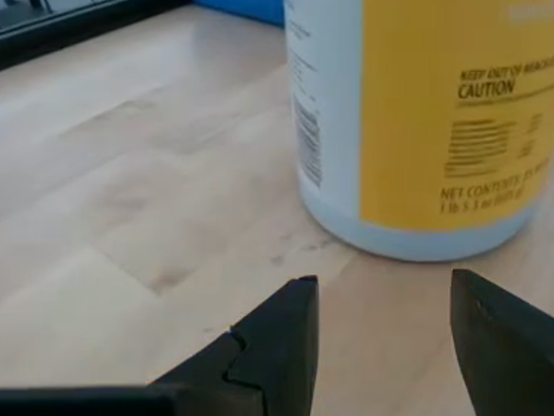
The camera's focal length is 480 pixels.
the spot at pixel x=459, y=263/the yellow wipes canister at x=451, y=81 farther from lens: the spot at pixel x=459, y=263
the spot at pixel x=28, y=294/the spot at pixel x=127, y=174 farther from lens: the spot at pixel x=127, y=174
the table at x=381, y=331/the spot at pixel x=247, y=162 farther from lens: the spot at pixel x=247, y=162
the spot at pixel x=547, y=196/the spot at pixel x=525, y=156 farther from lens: the spot at pixel x=547, y=196
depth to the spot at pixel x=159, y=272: 19.4 cm
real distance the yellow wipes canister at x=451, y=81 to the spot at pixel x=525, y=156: 4.6 cm
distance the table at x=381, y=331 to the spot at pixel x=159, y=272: 9.0 cm
